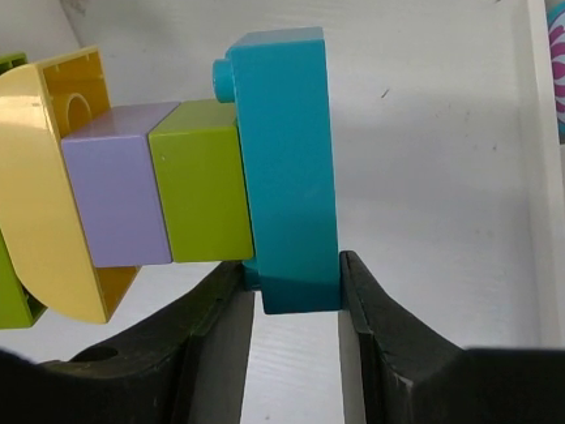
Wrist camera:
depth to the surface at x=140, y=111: 128 mm
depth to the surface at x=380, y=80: 282 mm
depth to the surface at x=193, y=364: 75 mm
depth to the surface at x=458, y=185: 280 mm
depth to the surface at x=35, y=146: 112 mm
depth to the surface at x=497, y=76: 267 mm
